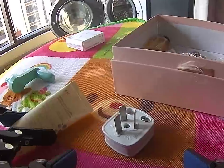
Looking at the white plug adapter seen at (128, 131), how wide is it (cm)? 4.8 cm.
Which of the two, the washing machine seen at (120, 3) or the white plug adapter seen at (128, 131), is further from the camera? The washing machine.
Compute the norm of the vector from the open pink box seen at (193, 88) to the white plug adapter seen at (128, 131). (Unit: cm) 8.6 cm.
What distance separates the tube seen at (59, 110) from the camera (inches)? 7.3 in.
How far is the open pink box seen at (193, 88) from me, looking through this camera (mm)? 183 mm.
